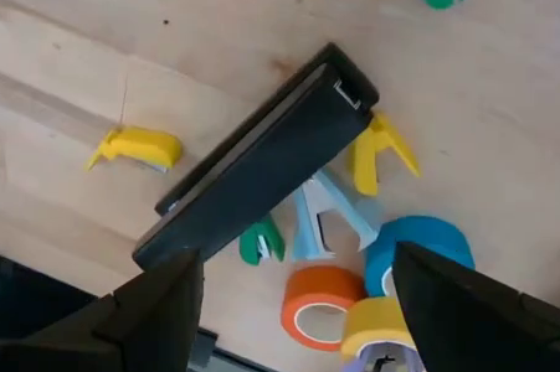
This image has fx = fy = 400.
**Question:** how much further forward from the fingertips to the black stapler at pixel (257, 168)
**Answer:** 7.8 cm.

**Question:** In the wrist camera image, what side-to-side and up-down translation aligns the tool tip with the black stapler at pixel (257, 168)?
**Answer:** 1.1 cm to the left, then 0.1 cm up.

